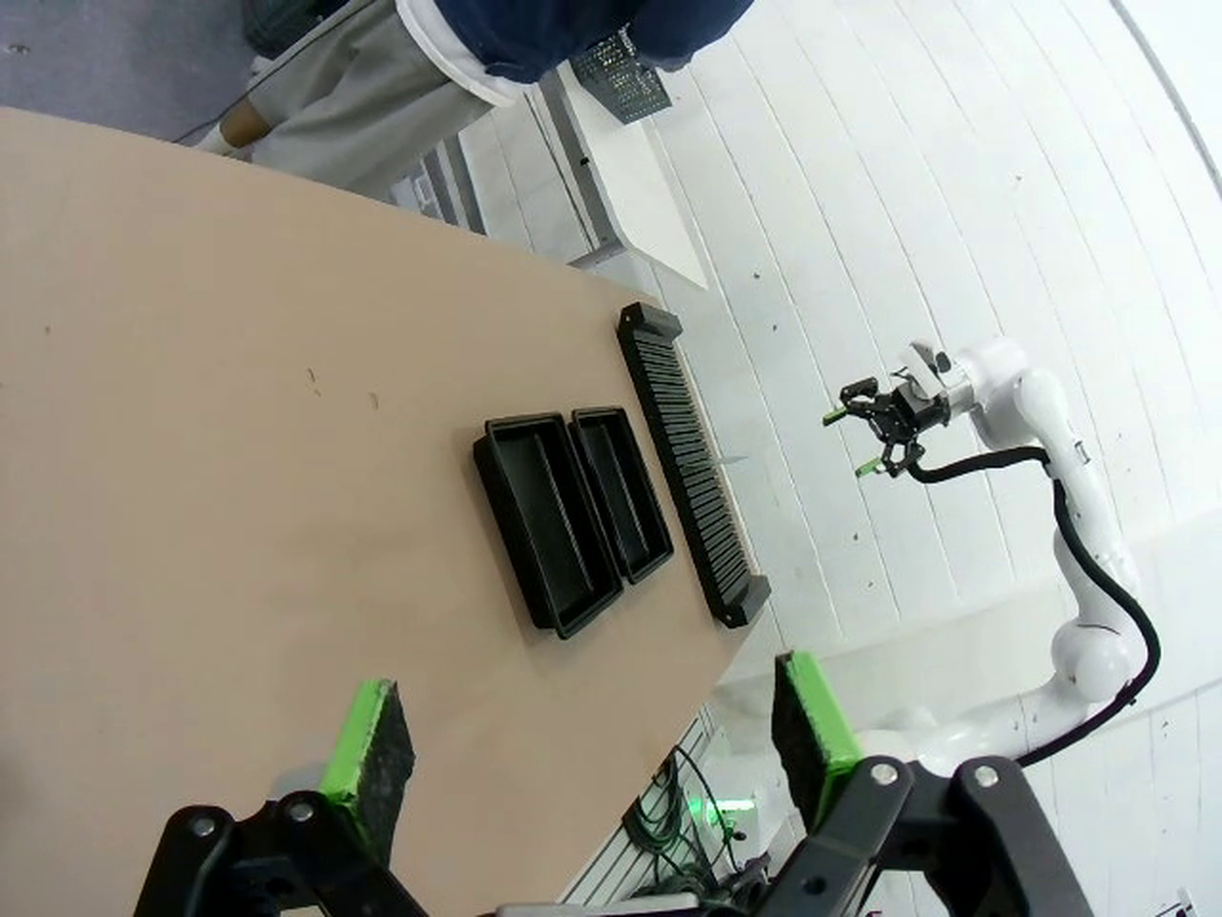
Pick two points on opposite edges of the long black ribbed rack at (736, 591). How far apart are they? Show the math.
Actual size ≈ 47.9 cm
Opposite edges: (640, 304), (747, 621)
Size in the image = sqrt((747 - 640)^2 + (621 - 304)^2) = 335 px
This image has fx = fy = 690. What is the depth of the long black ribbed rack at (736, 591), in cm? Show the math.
Depth = focal length * actual size / size in the image = 690 * 47.9 / 335 = 98.7 cm
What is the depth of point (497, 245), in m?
0.726
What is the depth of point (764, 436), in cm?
210.5
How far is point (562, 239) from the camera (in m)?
2.437
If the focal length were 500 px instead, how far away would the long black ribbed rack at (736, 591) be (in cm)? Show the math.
Depth = focal length * actual size / size in the image = 500 * 47.9 / 335 = 71.5 cm
